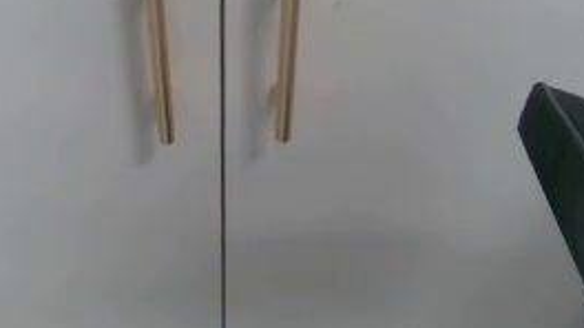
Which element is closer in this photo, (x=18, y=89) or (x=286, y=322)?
(x=18, y=89)

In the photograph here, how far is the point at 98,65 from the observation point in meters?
0.417

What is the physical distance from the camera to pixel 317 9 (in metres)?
0.404

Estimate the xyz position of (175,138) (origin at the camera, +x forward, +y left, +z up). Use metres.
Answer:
(0.464, 0.076, 0.017)

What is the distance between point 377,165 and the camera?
1.640 ft

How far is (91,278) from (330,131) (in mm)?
233

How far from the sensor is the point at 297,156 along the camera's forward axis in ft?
1.592

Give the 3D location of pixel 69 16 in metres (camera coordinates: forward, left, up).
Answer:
(0.391, 0.124, 0.082)

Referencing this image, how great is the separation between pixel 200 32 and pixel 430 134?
0.555 ft

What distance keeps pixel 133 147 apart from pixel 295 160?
0.352 feet

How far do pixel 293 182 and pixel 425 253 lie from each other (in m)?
0.137

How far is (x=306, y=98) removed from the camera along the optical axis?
1.478ft

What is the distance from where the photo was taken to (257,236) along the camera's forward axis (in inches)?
21.34

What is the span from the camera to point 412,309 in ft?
2.082

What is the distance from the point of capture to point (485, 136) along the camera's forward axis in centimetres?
49.2

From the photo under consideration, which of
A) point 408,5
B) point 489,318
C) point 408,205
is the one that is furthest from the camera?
point 489,318

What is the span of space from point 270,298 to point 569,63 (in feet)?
0.952

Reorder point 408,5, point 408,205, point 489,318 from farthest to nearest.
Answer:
point 489,318
point 408,205
point 408,5

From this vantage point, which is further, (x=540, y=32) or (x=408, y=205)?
(x=408, y=205)

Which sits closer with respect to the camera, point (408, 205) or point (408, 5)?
point (408, 5)

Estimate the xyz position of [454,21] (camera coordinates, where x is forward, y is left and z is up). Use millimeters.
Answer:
(421, -90, 81)

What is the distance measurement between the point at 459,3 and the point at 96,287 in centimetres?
35.1

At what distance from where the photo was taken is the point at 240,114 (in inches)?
17.87
